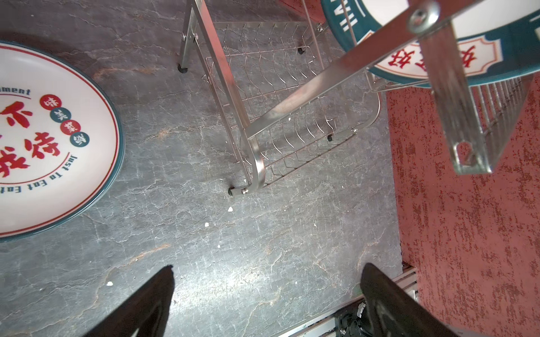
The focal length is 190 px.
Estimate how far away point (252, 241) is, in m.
0.375
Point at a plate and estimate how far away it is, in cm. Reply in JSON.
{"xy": [60, 128], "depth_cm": 23.2}
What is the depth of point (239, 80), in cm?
40.0
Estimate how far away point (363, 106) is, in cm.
62.1
